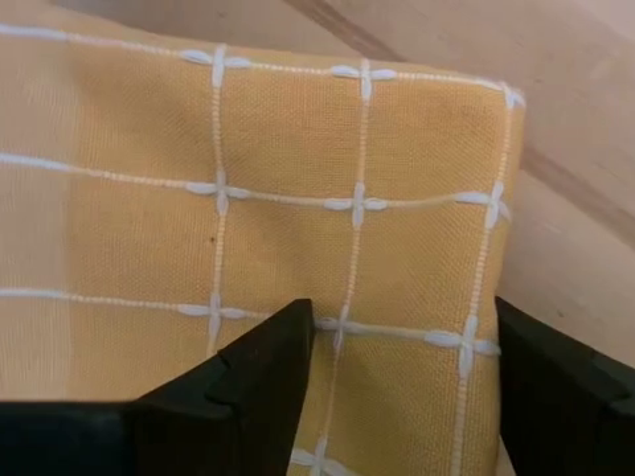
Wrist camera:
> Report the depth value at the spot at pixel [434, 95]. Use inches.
Approx. 3.8 inches.
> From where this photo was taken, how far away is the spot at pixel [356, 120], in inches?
Approx. 4.0 inches.
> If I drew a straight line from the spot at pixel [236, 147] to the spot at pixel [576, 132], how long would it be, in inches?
Approx. 3.4 inches.
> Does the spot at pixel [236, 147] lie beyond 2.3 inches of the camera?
Yep.
